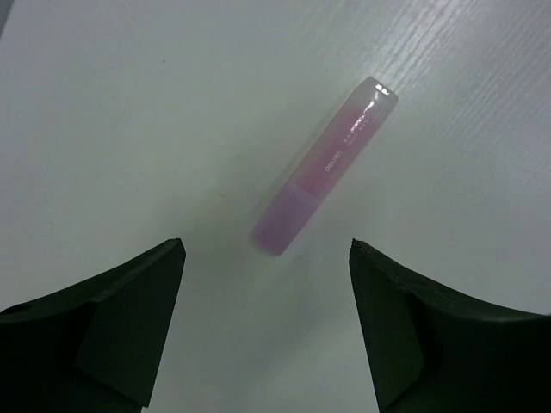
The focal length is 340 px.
Query: The gripper needs to line up with the pale pink marker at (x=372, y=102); what side-to-side move does that take?
a) left by 6.1 cm
b) right by 6.1 cm
Result: b)
Query: How far in the gripper's pointing direction does the pale pink marker lie beyond the fingertips?
a) 2.7 cm
b) 8.8 cm
c) 4.9 cm
Result: b)
